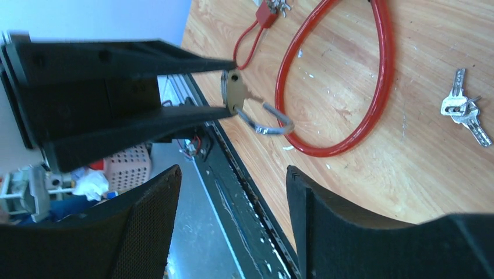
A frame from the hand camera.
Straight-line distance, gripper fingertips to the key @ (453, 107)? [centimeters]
roughly 20.1 cm
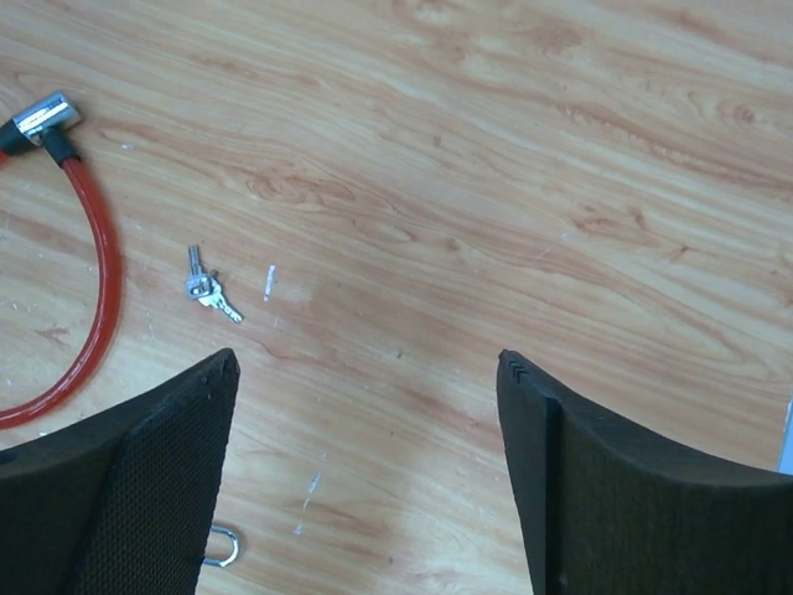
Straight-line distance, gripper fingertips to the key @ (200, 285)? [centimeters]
roughly 26.9 cm
